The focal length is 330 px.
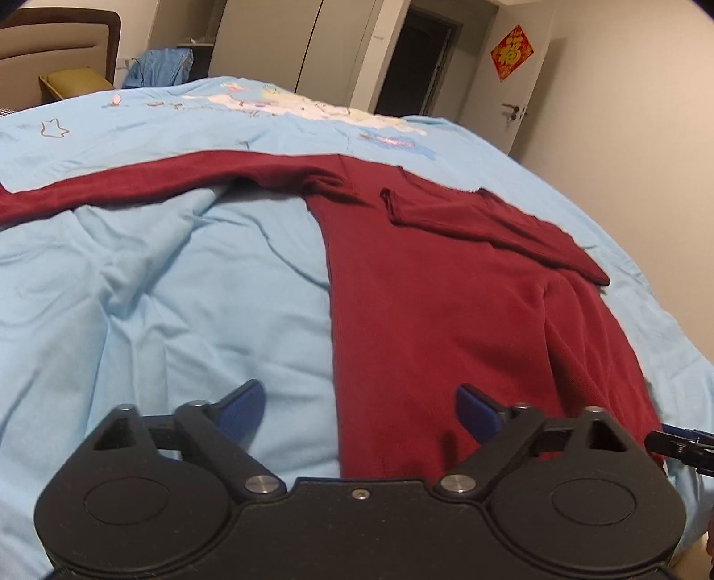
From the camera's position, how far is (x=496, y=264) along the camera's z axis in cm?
31.9

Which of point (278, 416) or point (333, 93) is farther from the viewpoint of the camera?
point (333, 93)

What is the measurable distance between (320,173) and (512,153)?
2.750 metres

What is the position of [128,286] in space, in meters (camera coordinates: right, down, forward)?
(-0.127, -0.011, 0.150)

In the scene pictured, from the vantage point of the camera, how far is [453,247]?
33.0cm

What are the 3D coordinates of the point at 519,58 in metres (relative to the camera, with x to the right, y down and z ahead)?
(1.188, -1.854, 1.768)

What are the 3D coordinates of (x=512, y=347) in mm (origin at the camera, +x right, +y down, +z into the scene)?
(107, 29, 218)

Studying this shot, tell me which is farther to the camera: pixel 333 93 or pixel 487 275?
pixel 333 93

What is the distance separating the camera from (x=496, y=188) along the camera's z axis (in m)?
0.694

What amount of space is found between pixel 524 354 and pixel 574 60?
278.8 centimetres

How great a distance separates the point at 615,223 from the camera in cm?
146.0

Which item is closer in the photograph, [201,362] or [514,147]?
[201,362]

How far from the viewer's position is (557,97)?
1.866 m

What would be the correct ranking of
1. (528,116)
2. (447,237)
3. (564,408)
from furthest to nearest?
(528,116)
(447,237)
(564,408)

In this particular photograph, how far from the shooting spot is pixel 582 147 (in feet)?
5.508

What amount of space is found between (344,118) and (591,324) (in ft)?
3.725

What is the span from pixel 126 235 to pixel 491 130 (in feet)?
8.625

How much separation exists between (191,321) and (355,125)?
99.9cm

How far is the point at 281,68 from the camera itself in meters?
2.197

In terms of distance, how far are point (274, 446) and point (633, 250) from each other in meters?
1.955

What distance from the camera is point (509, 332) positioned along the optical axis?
9.02 inches

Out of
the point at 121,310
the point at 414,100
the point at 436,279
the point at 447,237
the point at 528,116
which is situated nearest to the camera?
the point at 121,310

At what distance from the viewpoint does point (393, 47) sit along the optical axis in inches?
87.01
